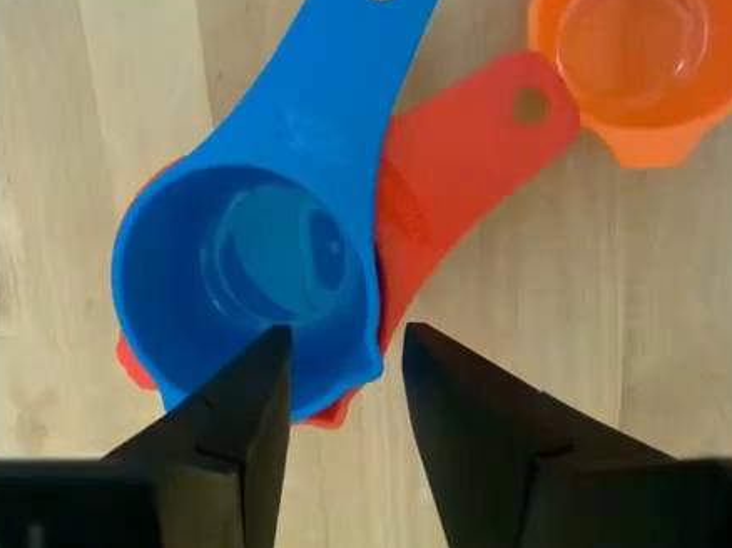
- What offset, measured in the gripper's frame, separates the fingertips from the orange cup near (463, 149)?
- Right by 2.9 centimetres, up by 3.5 centimetres, forward by 3.9 centimetres
